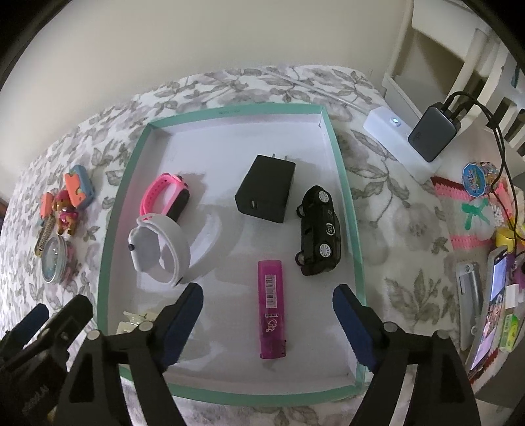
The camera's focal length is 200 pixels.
* **lens-to-toy car located at column 320, row 255 distance:** 13.7 cm
* **closest between the translucent pink lighter and the tray:** the translucent pink lighter
* **width across the translucent pink lighter:** 1.9 cm
